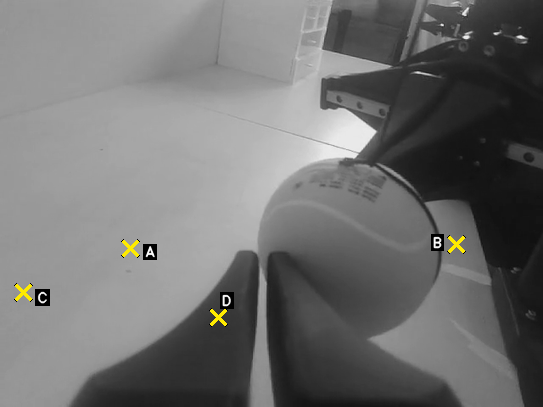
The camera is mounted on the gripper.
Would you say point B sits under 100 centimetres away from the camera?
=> yes
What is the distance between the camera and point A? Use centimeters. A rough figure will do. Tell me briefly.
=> Roughly 41 centimetres.
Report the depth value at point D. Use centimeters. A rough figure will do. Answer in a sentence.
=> That's 8 centimetres.
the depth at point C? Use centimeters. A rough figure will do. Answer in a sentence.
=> Point C sits about 34 centimetres away.
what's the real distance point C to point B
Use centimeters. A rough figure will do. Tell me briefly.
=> roughly 47 centimetres
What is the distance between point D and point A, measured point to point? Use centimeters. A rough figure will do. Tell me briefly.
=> Approximately 36 centimetres.
